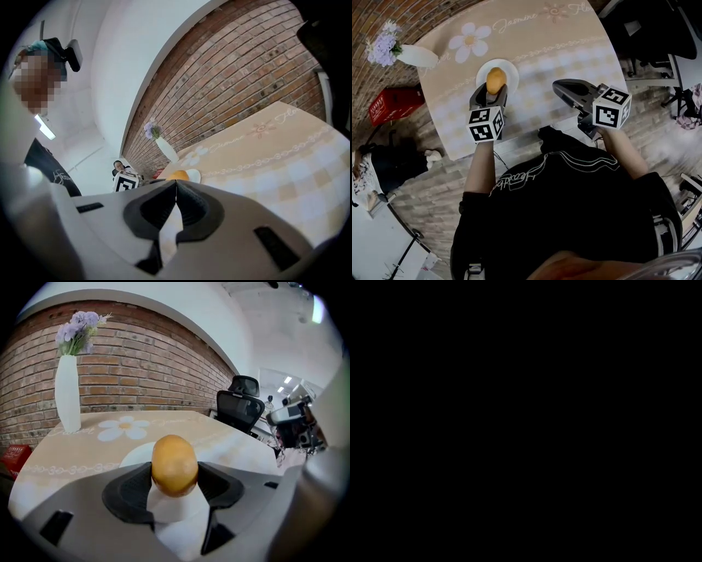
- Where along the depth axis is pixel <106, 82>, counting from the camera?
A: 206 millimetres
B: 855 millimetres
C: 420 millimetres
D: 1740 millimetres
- B
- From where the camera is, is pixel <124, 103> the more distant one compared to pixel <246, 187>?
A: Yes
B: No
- A
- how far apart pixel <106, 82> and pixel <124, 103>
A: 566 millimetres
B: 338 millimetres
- A
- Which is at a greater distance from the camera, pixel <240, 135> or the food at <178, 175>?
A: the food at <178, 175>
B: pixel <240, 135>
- B
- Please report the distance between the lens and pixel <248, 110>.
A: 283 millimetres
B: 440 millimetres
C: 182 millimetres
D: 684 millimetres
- B
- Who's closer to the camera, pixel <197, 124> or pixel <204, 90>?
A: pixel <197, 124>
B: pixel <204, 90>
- B
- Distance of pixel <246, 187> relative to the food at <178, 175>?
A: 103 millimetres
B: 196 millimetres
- B
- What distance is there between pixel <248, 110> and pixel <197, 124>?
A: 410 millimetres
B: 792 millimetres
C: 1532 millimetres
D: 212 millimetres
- A
